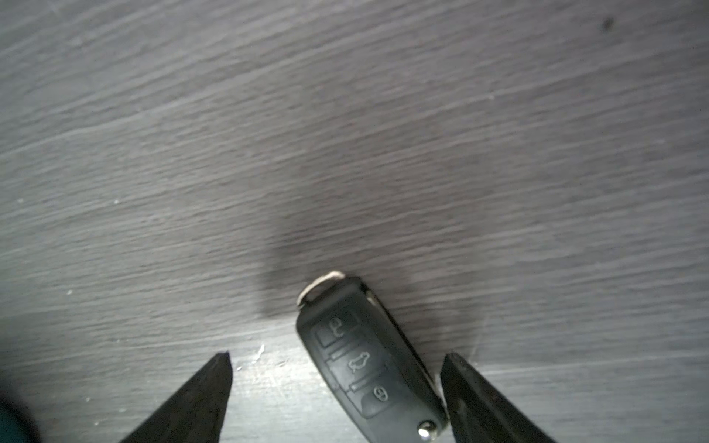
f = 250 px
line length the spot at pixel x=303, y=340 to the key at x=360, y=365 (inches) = 0.9
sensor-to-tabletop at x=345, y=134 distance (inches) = 3.7
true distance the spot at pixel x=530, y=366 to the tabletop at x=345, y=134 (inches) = 4.4
